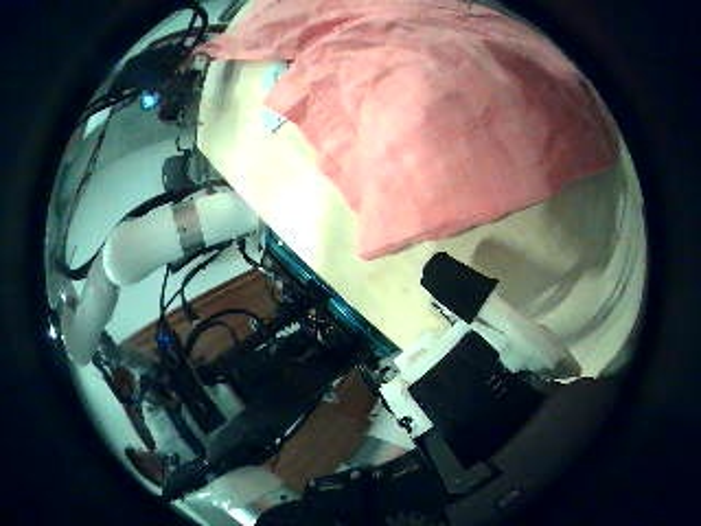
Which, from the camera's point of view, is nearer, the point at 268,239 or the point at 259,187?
the point at 259,187

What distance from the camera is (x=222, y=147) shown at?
0.795 feet

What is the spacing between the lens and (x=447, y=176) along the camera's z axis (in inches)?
2.54

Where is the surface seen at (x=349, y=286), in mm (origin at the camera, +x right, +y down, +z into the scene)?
(5, 28, 168)

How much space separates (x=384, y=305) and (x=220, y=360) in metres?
0.224

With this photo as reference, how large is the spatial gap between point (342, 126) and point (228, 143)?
0.899 feet

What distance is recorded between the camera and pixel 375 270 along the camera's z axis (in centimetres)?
14.0

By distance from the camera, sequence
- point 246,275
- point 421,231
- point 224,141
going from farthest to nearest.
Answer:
point 246,275
point 224,141
point 421,231

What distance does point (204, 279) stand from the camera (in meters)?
1.203

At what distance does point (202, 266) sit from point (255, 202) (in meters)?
0.160

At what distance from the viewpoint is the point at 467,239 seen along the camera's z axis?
8.7 cm

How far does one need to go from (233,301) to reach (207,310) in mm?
251

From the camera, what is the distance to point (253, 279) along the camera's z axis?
1.475 meters

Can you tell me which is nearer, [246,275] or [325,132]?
[325,132]

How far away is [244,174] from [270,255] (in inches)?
7.48

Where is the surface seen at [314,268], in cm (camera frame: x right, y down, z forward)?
(-3.6, 1.2, 19.2)

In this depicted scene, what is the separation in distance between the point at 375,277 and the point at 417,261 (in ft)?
0.135

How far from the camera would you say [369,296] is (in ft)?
0.516

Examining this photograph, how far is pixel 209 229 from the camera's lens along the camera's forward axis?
0.760 ft

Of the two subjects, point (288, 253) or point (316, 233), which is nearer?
point (316, 233)

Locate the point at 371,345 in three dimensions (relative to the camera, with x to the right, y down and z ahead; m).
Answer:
(0.044, 0.145, 0.254)

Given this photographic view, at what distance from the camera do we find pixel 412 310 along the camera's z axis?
132 mm

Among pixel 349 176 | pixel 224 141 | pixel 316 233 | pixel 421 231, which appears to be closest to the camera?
pixel 421 231
